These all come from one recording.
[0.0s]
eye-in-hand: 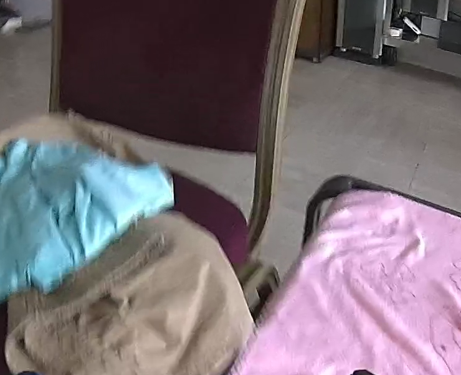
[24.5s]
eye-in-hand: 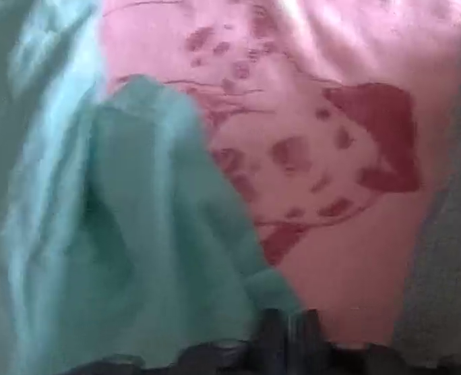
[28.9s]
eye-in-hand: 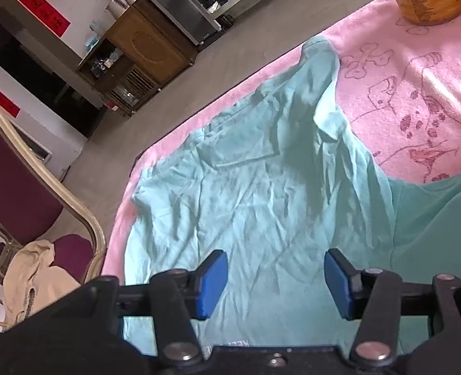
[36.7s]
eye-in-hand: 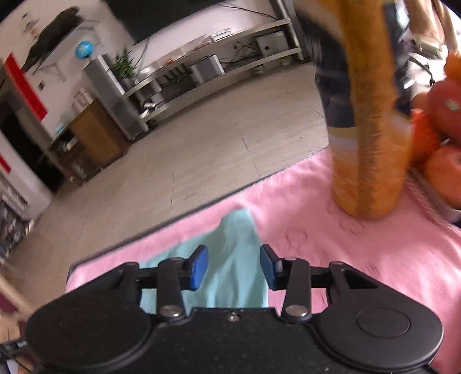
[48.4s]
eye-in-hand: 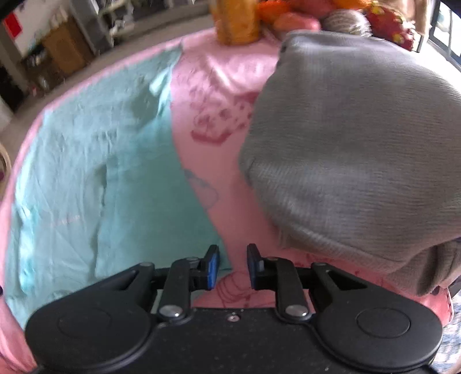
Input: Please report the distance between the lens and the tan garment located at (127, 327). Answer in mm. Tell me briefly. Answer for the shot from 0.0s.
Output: The tan garment located at (127, 327) sits about 354 millimeters away.
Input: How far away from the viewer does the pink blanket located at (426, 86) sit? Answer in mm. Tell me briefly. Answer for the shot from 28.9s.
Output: It's roughly 256 millimeters from the lens.
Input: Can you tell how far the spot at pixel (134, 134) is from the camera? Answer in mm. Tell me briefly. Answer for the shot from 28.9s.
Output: I'd say 2328 millimeters.
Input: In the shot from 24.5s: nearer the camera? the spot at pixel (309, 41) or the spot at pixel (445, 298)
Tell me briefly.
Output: The spot at pixel (445, 298) is closest.
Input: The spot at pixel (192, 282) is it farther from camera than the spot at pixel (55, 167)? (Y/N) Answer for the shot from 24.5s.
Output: N.
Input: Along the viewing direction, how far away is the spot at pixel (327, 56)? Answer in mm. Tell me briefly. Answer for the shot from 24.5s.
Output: I'd say 219 millimeters.
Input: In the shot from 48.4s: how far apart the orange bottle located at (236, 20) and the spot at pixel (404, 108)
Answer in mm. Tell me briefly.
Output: Looks like 334 millimeters.
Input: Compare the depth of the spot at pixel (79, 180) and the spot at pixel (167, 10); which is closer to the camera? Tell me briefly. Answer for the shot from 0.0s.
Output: It's the spot at pixel (79, 180).
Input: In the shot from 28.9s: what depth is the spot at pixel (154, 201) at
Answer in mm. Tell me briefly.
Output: The depth is 477 millimeters.
